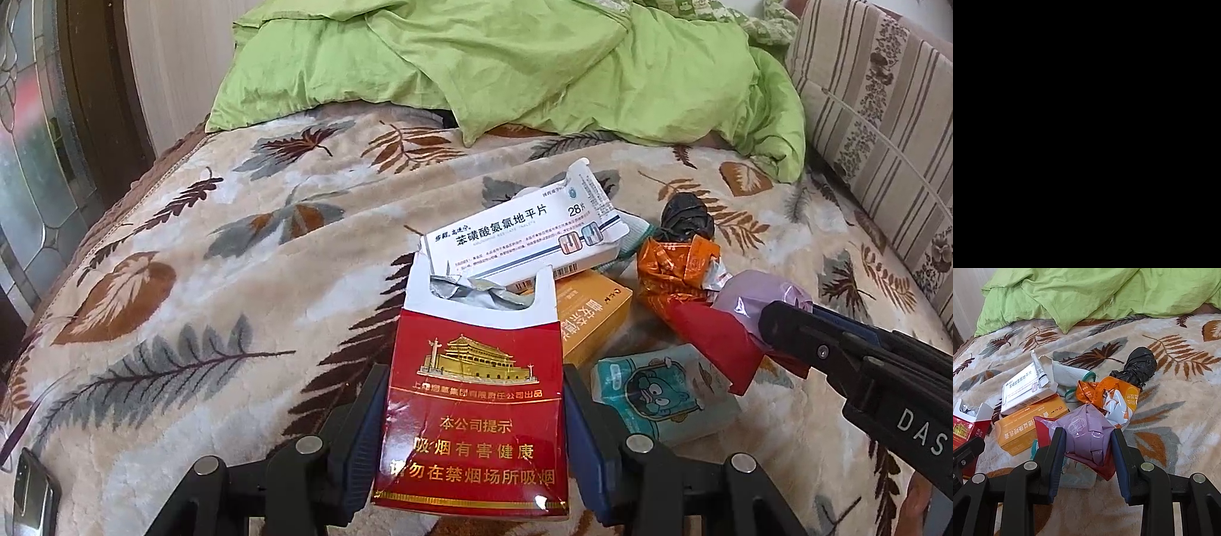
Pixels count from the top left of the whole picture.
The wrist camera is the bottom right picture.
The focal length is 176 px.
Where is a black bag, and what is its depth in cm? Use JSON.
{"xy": [1140, 363], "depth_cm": 24.2}
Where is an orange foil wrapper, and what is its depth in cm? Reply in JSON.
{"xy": [1110, 395], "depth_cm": 18.5}
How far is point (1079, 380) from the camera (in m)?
0.217
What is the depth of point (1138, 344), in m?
0.342
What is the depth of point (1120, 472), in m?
0.084
